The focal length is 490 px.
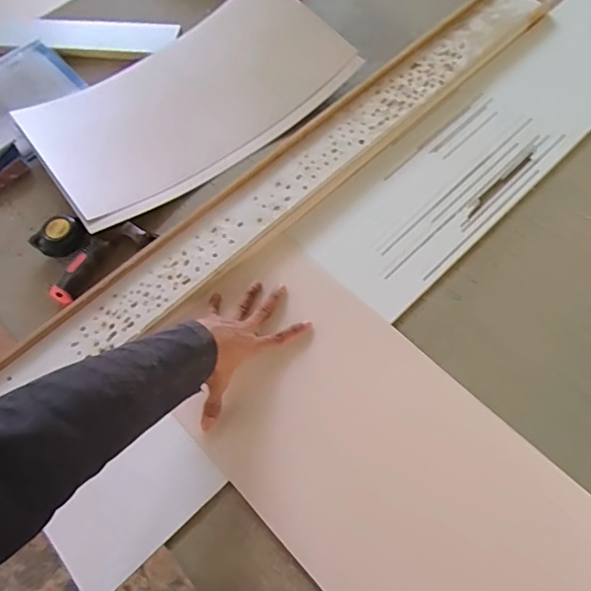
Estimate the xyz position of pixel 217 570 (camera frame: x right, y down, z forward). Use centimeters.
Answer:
(-8.7, 30.7, 54.6)

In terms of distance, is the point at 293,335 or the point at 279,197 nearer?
the point at 293,335

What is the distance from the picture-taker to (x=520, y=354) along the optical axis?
0.655m

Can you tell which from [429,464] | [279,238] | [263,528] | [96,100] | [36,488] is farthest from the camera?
[96,100]

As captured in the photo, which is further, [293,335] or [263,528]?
[293,335]

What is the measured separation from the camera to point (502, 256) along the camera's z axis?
70.6 cm

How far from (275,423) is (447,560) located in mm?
272

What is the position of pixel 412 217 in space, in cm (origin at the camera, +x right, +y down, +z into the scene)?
(17.7, -11.7, 73.8)

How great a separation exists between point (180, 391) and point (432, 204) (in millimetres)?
469

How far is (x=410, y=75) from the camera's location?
0.839 m

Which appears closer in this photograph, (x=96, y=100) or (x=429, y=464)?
(x=429, y=464)

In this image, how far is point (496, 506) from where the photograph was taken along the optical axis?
614mm

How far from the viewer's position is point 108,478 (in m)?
0.528

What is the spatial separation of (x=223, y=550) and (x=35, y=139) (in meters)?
0.727

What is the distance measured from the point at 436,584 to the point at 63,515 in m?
0.445

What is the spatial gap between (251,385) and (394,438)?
0.679 feet

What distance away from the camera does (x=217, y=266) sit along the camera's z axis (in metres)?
0.703

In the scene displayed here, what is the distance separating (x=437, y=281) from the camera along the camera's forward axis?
2.279ft

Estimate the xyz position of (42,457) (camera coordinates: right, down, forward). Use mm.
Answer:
(-180, 115, 348)

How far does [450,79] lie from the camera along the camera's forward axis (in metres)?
0.837

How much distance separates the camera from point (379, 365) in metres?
0.667

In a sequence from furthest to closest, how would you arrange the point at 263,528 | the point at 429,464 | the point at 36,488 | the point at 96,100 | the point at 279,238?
the point at 96,100 > the point at 279,238 > the point at 429,464 > the point at 263,528 > the point at 36,488

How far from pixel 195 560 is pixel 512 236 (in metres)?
0.599
